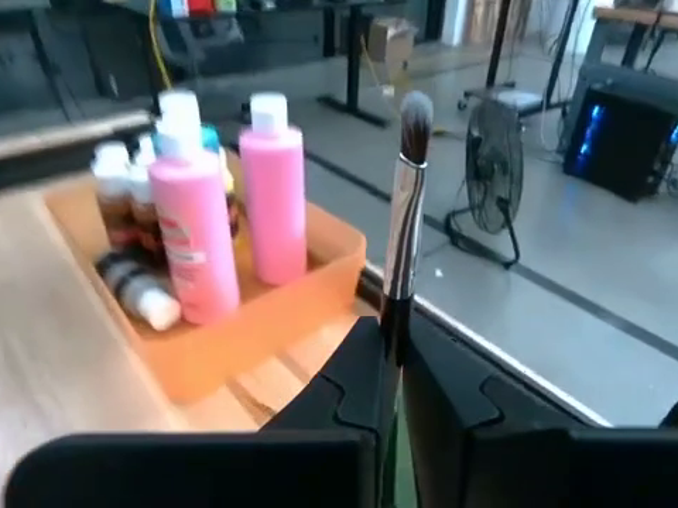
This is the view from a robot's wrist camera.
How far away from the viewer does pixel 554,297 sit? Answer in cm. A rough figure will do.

172 cm.

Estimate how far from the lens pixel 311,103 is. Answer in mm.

3522 mm.

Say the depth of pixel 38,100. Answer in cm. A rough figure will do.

318 cm.

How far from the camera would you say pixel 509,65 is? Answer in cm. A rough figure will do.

396 cm.

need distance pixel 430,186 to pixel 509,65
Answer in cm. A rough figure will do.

225 cm.

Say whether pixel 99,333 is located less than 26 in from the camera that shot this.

Yes.

